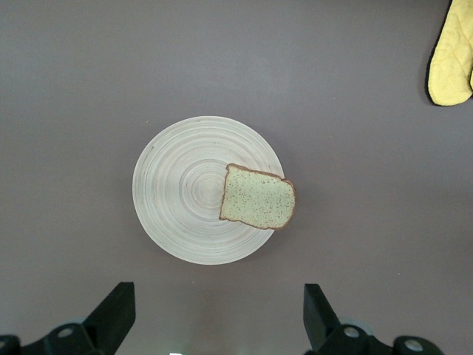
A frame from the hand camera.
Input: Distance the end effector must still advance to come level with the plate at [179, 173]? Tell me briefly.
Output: Looks like 418 mm.
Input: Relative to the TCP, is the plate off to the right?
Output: no
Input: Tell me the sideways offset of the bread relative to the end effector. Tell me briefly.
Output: For the bread: 48 mm right.
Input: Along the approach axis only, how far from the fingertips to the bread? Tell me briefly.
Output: I'd say 389 mm.
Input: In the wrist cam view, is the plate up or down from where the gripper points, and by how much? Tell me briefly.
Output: 40 mm up.
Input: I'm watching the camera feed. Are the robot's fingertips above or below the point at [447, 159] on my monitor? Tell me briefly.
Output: In the frame, the robot's fingertips are below the point at [447, 159].
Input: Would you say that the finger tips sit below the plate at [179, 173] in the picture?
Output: Yes.
